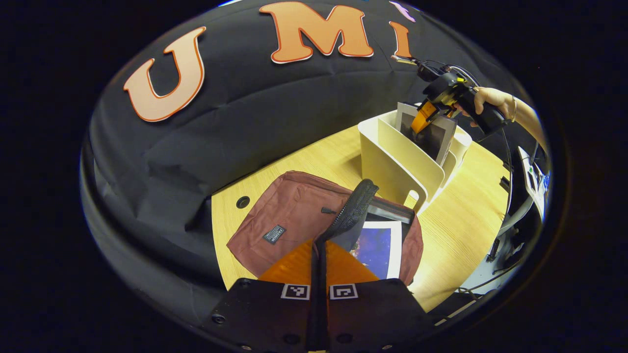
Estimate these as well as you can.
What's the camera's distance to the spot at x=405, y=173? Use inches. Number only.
10.9
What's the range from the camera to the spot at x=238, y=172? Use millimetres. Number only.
524
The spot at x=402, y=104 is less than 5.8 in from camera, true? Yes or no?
No
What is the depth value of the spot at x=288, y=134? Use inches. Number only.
20.5
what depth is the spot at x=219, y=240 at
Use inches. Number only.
15.8
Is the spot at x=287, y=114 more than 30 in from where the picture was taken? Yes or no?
No
